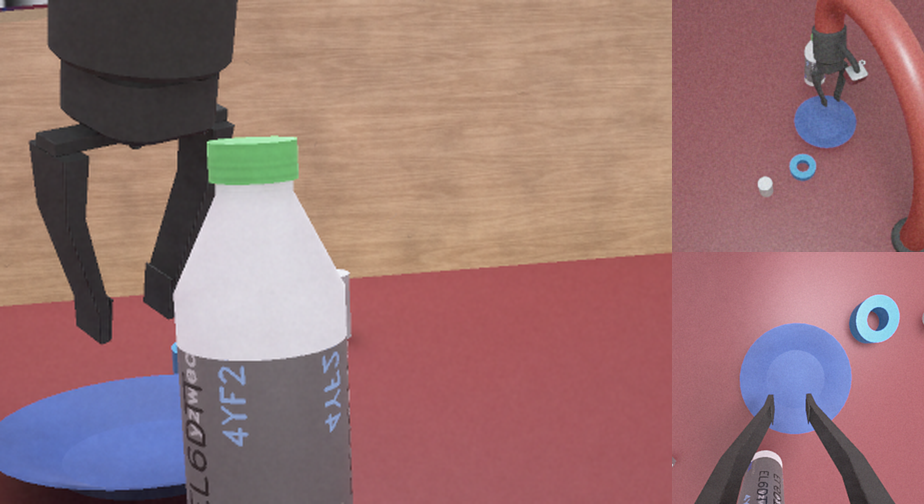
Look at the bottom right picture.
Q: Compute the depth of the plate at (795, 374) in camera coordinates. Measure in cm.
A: Maybe 21.4 cm.
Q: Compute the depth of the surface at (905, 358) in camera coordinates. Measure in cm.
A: Maybe 24.3 cm.
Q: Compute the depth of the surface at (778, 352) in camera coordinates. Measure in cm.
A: Maybe 20.2 cm.
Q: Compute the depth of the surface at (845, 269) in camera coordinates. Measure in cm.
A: Maybe 20.6 cm.
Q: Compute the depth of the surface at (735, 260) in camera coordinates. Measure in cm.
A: Maybe 18.1 cm.
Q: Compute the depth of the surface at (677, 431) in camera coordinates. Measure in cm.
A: Maybe 20.1 cm.
